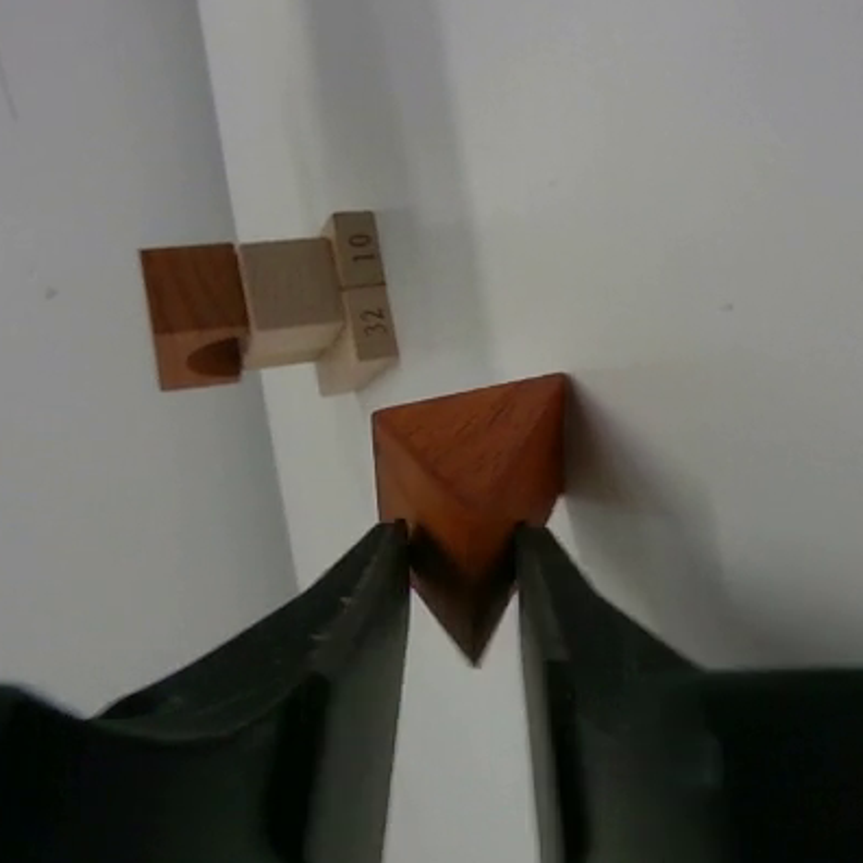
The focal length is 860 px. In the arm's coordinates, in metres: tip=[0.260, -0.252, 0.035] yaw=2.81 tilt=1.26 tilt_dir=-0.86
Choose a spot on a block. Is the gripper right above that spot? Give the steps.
Block: pixel (469, 463)
Spot straight below the gripper: (620, 518)
Error right in the image ≈ 0.003 m
Error up in the image ≈ 0.017 m
Image right, in the arm's axes = (cos(yaw), sin(yaw)) = (cos(2.81), sin(2.81)) = (-0.946, 0.326)
Image up, in the arm's axes = (-sin(yaw), cos(yaw)) = (-0.326, -0.946)
Move = error right × image right + error up × image up = 0.003 × (-0.946, 0.326) + 0.017 × (-0.326, -0.946) = (-0.008, -0.015) m
Target = tip + move = (0.260, -0.252) + (-0.008, -0.015) = (0.252, -0.267) m
Distance to move = √((-0.008)² + (-0.015)²) = 0.017 m
Lined up (within 0.02 m)? 0.017 < 0.02, so yes
